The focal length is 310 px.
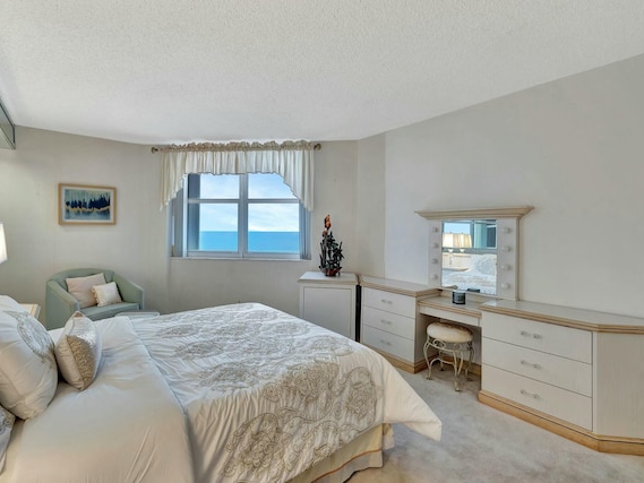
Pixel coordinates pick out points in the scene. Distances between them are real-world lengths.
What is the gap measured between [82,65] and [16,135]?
6.52 feet

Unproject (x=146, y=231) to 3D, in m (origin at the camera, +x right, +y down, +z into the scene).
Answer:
(-2.35, -0.14, 4.03)

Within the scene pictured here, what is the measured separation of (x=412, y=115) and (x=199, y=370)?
3.01 metres

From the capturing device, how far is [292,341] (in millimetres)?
1947

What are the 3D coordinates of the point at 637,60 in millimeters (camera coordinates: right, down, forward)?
(2119, -1221, 2218)

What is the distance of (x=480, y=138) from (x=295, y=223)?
2.32m

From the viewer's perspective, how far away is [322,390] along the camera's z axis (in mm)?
1572

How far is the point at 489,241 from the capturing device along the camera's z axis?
2.88 m

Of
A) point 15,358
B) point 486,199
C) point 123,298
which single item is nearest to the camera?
point 15,358

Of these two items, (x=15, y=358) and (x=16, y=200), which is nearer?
(x=15, y=358)

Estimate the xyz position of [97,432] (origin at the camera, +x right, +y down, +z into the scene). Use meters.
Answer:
(-0.76, 0.65, 1.01)

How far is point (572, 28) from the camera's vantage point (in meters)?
1.89

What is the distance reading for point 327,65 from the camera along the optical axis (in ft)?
7.25

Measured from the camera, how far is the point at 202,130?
353 cm

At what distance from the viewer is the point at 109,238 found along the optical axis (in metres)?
3.81

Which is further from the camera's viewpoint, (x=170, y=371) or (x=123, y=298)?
(x=123, y=298)

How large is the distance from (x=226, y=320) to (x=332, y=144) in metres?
2.64

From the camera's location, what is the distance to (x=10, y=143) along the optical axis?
10.0ft

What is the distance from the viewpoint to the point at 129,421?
3.51 ft

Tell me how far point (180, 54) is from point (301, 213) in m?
2.41

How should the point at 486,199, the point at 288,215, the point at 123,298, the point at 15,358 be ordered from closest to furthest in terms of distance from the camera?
the point at 15,358 < the point at 486,199 < the point at 123,298 < the point at 288,215

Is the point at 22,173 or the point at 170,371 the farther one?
the point at 22,173

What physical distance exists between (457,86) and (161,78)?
92.6 inches
